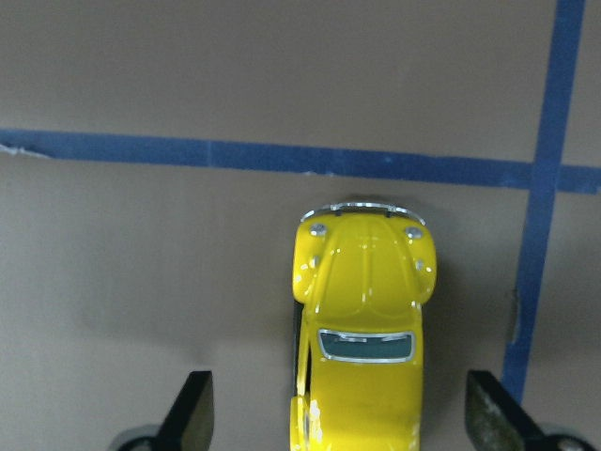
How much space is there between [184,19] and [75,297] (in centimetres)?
11.0

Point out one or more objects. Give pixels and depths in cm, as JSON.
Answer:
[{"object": "yellow beetle car", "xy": [362, 329], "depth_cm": 13.5}]

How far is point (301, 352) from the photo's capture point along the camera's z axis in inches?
5.76

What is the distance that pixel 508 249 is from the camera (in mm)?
164

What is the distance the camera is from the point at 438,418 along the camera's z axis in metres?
0.175

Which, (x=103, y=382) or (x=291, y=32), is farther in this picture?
(x=103, y=382)

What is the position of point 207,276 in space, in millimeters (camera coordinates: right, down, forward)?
(-36, 19, 165)

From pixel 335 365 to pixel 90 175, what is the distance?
109mm

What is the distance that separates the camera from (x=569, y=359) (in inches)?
6.73

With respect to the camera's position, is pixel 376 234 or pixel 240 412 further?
pixel 240 412

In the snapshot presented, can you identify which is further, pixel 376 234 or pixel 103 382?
pixel 103 382

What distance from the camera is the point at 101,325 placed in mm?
168

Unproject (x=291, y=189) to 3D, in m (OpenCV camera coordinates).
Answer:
(-0.004, -0.014, 0.160)

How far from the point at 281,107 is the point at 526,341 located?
0.130 meters

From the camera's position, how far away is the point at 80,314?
0.167 meters

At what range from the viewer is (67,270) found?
0.164 m

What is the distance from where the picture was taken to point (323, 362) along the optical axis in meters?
0.133

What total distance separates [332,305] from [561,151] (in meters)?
0.101
